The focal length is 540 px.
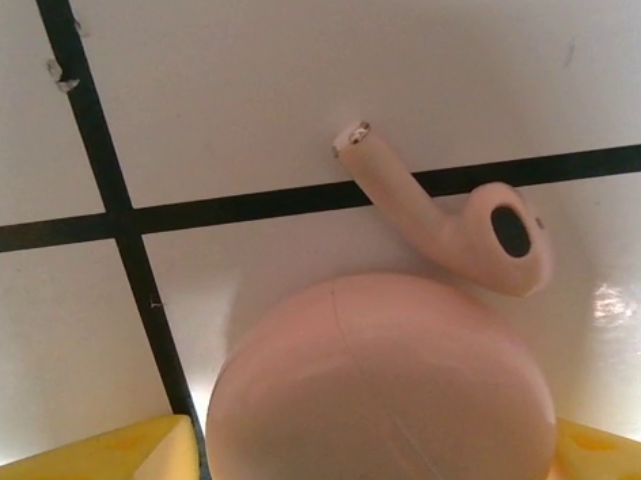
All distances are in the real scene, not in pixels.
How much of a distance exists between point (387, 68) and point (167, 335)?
5.2cm

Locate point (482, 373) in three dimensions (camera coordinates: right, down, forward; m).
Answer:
(0.021, 0.017, 0.068)

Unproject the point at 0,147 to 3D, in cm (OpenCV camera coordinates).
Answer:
(-4.3, -1.2, 7.4)

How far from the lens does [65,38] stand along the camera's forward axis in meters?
0.07

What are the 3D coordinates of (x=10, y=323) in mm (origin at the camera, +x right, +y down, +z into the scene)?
(-48, 13, 85)

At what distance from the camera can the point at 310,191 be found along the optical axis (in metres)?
0.07

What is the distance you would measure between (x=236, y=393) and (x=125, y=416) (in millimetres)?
31

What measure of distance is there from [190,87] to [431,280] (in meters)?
0.04

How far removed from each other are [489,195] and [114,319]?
59 millimetres

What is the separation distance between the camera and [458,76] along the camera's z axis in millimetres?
68

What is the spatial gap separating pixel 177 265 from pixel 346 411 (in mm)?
33

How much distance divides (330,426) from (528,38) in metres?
0.06

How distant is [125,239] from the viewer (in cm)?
7.9

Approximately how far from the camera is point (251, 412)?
0.07 meters

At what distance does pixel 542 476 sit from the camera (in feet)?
0.25

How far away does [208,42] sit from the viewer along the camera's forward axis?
0.07 m

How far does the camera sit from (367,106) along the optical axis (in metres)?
0.07

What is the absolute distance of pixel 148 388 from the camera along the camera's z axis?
0.09 meters
